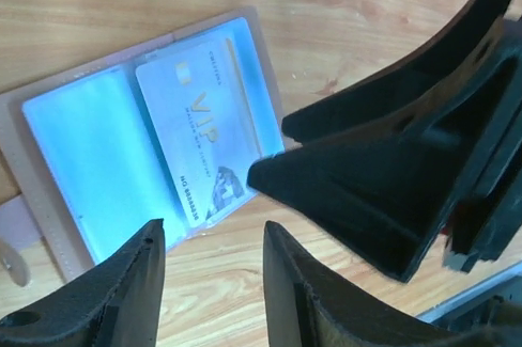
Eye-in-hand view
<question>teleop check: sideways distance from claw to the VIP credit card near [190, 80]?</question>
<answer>left by 1.2 cm</answer>
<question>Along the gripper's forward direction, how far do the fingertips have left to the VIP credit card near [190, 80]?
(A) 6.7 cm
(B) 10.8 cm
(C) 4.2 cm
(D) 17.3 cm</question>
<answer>B</answer>
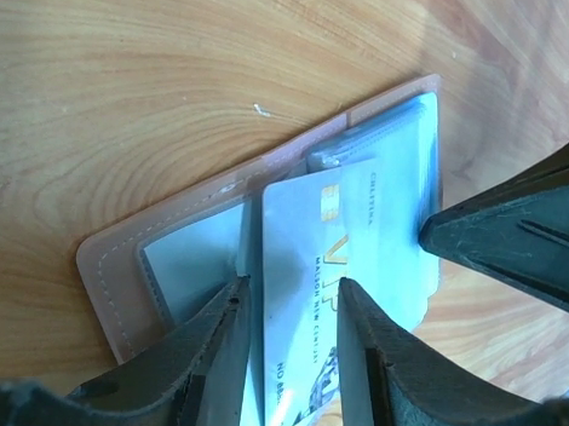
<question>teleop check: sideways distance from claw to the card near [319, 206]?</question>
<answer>right by 0.9 cm</answer>
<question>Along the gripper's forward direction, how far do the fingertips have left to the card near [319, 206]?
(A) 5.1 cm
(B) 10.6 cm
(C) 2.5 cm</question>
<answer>C</answer>
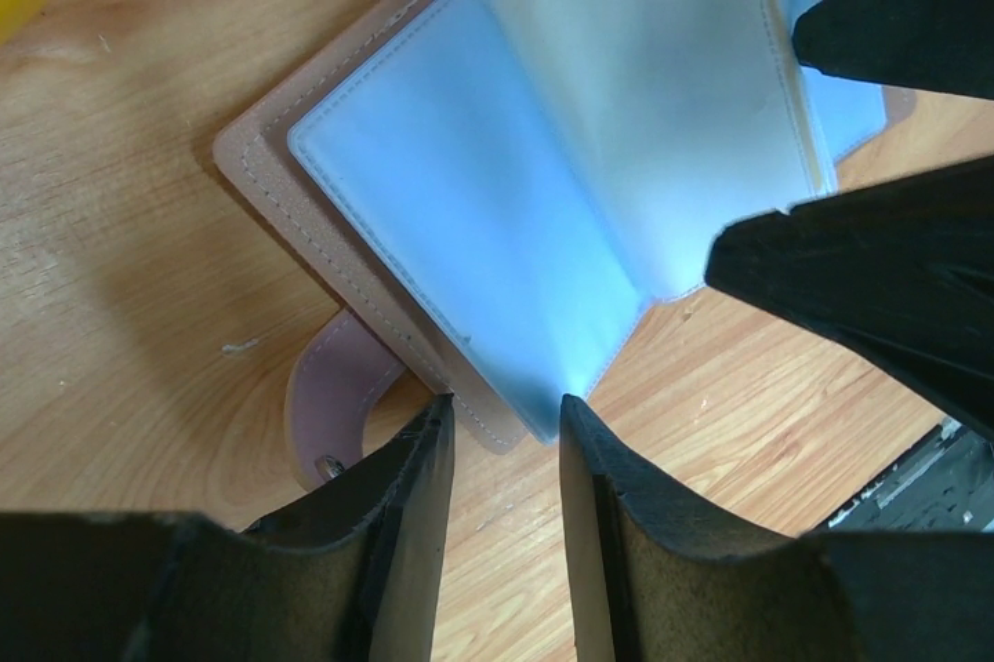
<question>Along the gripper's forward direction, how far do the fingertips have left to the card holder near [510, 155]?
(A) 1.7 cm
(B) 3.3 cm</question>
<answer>B</answer>
